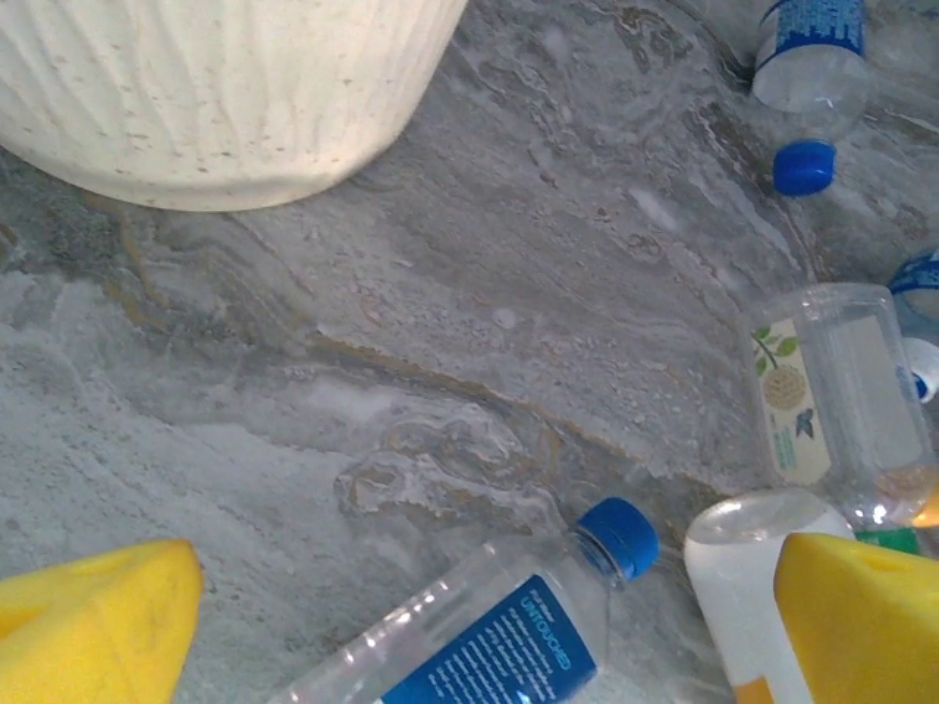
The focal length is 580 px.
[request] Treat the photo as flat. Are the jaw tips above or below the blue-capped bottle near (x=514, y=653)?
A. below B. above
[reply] B
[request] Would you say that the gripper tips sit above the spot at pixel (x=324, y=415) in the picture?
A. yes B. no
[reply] B
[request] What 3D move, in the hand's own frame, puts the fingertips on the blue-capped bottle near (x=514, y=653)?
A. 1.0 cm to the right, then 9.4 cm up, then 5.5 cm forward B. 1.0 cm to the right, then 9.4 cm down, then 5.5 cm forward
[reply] B
